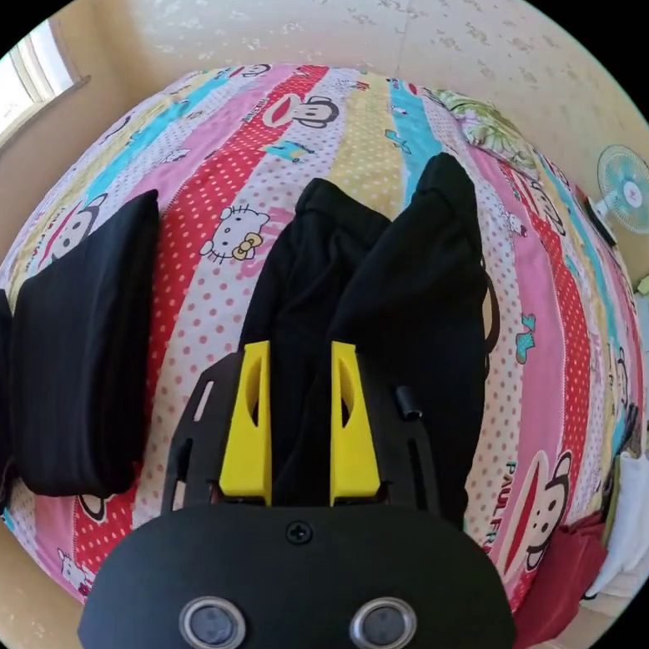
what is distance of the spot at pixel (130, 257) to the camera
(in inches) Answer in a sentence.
The z-distance from the camera to the spot at pixel (130, 257) is 6.8 in.
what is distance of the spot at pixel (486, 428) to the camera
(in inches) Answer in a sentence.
The z-distance from the camera to the spot at pixel (486, 428) is 6.8 in.
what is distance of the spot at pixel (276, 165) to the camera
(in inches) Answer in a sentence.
The z-distance from the camera to the spot at pixel (276, 165) is 10.5 in.
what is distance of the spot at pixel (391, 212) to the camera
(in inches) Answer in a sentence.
The z-distance from the camera to the spot at pixel (391, 212) is 9.9 in.
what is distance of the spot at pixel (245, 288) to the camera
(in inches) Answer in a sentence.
The z-distance from the camera to the spot at pixel (245, 288) is 8.0 in.
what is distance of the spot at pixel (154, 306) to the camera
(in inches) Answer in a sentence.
The z-distance from the camera to the spot at pixel (154, 306) is 7.6 in.
